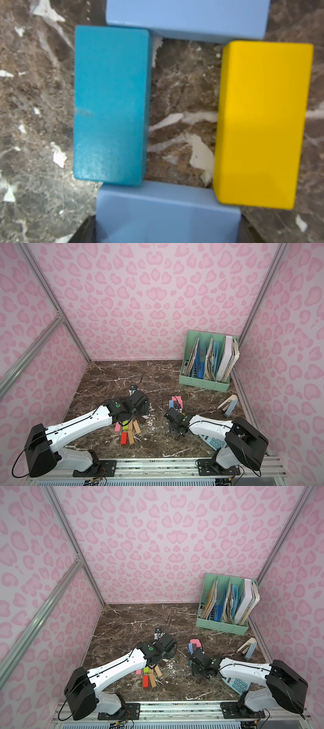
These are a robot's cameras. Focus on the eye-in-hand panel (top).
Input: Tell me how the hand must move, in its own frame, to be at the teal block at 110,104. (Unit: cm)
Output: From the current fingertip position, the teal block at 110,104 is reached by moving 2.2 cm to the left, 5.3 cm up and 1.3 cm forward.
